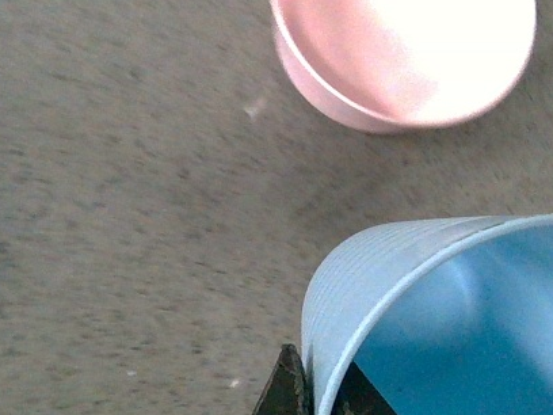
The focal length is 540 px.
[request] Find the distance between point (393,29) and the camera. Use a full sentence.
[reply] The depth at point (393,29) is 27.8 centimeters.
[request] Now find how far point (72,380) is from point (217,258). Use a full sentence.
[reply] A string stretched from point (217,258) to point (72,380) would measure 7.9 centimeters.
[request] What depth does the camera see point (477,400) at? Use a full sentence.
[reply] Point (477,400) appears at a camera distance of 15.0 centimeters.
[request] Which is the more faraway one, point (72,380) or point (403,105)? Use a full sentence.
[reply] Comparing how far point (72,380) and point (403,105) are from the camera, the farther is point (403,105).
[request] distance from camera to point (48,338)? Use a full sentence.
[reply] From the lens, point (48,338) is about 21.8 centimeters away.
